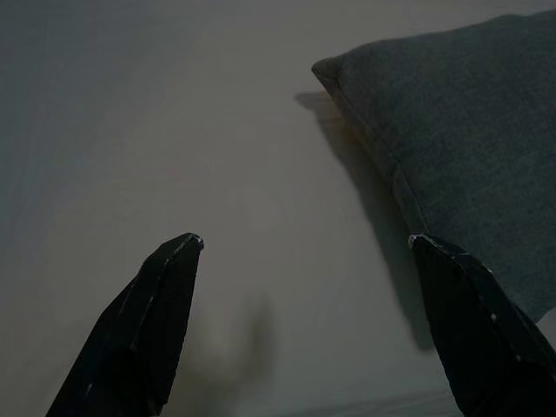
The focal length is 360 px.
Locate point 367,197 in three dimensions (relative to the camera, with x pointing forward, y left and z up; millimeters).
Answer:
(332, -80, 10)

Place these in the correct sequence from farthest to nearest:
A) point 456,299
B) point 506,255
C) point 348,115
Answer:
point 348,115 → point 506,255 → point 456,299

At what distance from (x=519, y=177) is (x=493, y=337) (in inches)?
8.01

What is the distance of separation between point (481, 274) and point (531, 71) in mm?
258

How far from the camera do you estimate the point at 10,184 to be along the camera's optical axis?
1.131 ft

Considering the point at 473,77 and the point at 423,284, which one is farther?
the point at 473,77

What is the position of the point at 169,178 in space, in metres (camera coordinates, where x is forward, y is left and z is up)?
(0.347, 0.109, 0.029)

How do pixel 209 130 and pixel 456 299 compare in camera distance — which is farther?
pixel 209 130

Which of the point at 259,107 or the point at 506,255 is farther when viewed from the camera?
the point at 259,107

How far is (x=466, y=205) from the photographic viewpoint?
227 mm

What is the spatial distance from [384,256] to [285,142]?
154 millimetres

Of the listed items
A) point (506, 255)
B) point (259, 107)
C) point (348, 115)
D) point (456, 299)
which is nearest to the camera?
point (456, 299)

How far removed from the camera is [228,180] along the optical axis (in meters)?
0.346

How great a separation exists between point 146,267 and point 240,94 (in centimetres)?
35.8

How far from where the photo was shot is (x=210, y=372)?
26.4cm

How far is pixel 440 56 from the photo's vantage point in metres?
0.283

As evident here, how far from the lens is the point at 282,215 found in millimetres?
326

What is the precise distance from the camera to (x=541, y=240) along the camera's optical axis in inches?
8.61

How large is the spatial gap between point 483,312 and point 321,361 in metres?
0.215

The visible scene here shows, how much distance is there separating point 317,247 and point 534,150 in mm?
173

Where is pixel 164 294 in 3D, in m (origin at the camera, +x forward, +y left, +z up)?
(0.080, 0.027, -0.020)

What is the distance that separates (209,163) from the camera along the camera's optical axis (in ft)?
1.170

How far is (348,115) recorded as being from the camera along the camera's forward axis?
305mm
